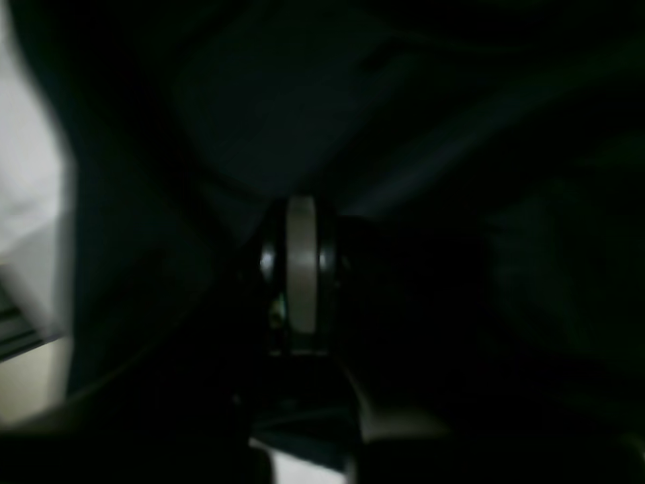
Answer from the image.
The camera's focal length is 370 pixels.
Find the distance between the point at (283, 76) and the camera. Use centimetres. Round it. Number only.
22

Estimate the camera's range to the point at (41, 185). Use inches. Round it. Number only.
10

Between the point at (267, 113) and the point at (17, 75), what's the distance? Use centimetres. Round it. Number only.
19

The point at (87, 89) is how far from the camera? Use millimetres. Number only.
230

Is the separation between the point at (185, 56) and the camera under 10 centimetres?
No.

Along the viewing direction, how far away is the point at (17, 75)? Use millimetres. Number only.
251

